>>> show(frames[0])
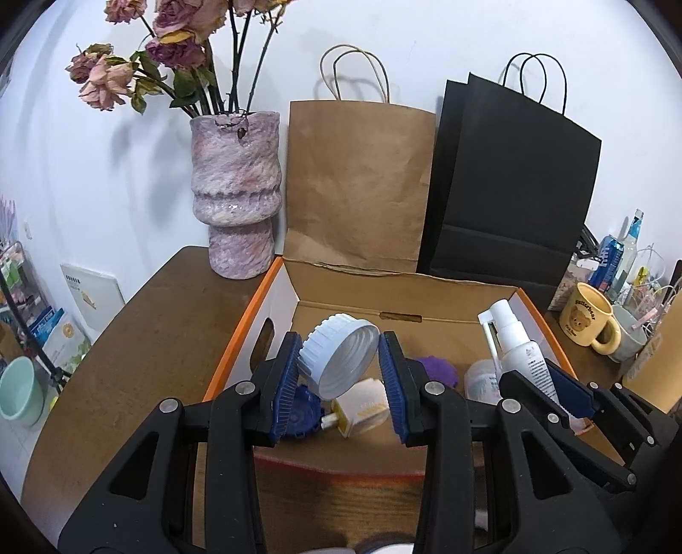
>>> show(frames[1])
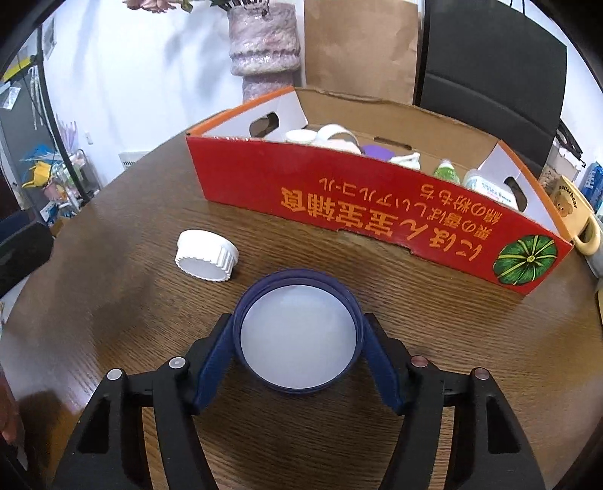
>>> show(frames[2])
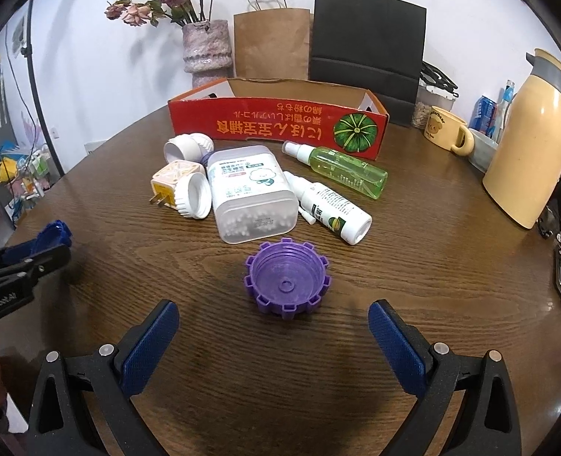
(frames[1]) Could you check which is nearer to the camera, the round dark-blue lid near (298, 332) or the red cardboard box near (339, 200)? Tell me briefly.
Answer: The round dark-blue lid, it seems.
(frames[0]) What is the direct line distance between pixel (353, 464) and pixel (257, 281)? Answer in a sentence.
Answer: My estimate is 283 mm.
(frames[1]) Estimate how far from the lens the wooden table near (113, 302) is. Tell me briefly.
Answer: Somewhere near 137 mm.
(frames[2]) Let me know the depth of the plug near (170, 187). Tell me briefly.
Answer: About 186 mm from the camera.
